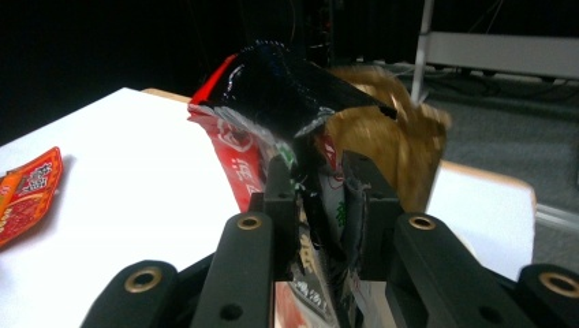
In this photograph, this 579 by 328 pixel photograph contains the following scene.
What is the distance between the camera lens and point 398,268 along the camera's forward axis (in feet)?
0.229

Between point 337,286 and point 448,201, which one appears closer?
point 337,286

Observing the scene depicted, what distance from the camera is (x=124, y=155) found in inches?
18.85

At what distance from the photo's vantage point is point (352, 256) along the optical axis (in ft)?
0.273

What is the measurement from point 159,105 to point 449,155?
123.9cm

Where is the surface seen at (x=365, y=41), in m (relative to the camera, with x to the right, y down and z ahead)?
(0.544, -0.866, 2.107)

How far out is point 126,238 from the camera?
33.9 cm

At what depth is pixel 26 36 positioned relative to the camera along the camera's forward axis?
1.020 meters

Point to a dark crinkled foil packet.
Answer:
[301,96]

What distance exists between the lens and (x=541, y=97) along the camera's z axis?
1581 millimetres

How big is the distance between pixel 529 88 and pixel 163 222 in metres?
2.068

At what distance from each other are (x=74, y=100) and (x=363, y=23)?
69.44 inches

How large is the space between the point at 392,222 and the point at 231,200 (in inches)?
12.06

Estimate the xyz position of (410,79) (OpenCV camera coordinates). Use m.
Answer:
(0.774, -0.532, 1.886)

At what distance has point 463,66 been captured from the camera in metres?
1.435

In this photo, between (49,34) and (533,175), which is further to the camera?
(533,175)

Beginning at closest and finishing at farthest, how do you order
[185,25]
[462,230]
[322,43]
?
[462,230]
[185,25]
[322,43]

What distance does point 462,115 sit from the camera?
155.3 cm
